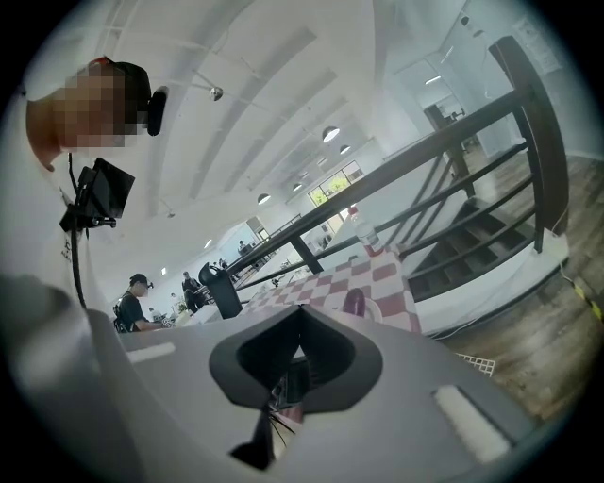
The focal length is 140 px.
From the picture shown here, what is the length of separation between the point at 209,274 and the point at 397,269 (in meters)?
1.415

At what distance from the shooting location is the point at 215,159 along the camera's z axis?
3.390 metres

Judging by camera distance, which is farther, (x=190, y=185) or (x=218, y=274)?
(x=190, y=185)

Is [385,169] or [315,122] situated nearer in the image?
[385,169]

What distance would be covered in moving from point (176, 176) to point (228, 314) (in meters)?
3.892

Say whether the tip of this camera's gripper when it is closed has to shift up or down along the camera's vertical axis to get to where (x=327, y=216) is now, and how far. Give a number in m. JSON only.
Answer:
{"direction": "up", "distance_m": 0.161}

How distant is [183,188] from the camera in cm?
339.3

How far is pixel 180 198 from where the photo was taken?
363.9 cm

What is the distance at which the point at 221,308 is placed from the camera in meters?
1.259

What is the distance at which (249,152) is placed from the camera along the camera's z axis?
398.4cm

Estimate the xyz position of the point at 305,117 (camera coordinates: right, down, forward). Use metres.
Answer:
(0.073, -3.836, 3.728)

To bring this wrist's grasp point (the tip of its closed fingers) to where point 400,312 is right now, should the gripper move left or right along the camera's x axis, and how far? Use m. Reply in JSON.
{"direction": "right", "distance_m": 0.245}

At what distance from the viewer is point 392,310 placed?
0.307m

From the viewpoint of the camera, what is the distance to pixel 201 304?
255.6cm

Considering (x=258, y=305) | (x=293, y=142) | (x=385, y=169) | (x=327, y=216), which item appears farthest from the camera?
(x=293, y=142)

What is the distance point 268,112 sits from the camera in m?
2.984

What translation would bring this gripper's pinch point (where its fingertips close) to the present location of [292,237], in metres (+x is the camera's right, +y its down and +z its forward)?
(-0.056, -0.060, 0.716)

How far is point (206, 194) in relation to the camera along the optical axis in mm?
4389

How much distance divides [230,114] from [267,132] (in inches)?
53.51

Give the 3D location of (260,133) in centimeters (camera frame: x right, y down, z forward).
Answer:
(-122.9, -307.3, 354.0)

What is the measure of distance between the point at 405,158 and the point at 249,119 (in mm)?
4002

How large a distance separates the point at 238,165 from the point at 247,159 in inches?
14.42

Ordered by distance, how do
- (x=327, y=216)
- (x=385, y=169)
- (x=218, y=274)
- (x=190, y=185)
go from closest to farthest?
(x=385, y=169) < (x=327, y=216) < (x=218, y=274) < (x=190, y=185)

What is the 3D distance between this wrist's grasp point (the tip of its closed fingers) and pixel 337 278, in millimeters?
527

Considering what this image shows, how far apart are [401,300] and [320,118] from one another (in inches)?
224.49

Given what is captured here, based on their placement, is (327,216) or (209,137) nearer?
(327,216)

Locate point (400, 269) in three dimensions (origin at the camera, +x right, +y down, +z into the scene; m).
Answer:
(0.321, 0.102, 0.412)
